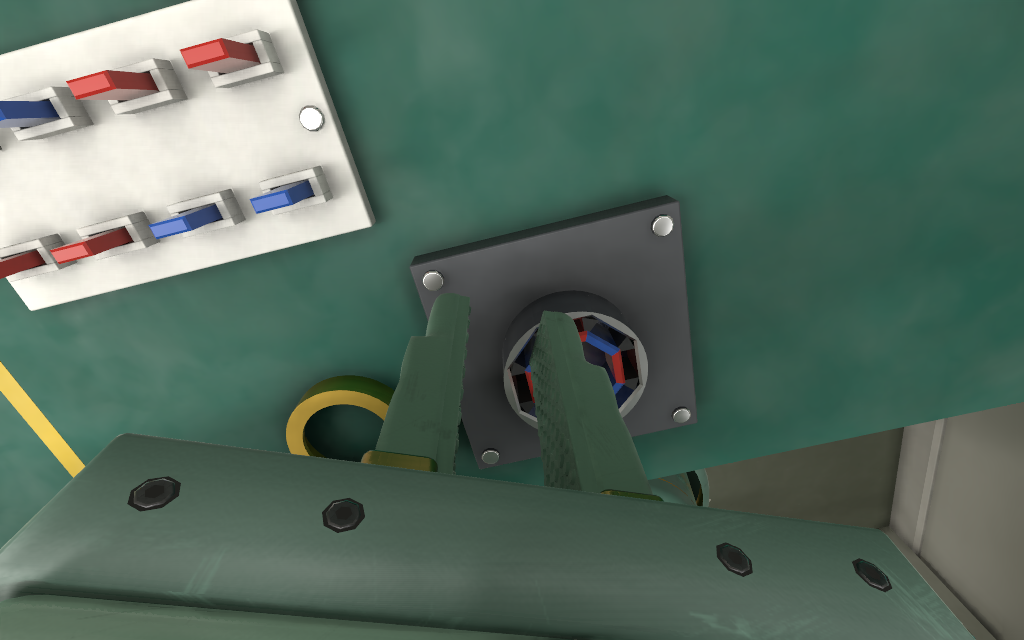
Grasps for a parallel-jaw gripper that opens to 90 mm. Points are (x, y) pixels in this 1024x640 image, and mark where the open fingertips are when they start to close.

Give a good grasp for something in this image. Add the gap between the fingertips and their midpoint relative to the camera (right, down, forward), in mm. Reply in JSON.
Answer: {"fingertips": [[110, 26], [166, 142]], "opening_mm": 36, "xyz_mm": [-125, -78, 158]}

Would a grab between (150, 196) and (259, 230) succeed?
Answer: Yes

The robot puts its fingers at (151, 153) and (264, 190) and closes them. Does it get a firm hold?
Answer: No

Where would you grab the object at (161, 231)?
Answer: [[179, 166], [225, 259]]

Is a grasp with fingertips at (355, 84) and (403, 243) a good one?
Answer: No

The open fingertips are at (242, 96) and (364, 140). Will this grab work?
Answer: No

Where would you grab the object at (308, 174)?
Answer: [[271, 141], [313, 237]]

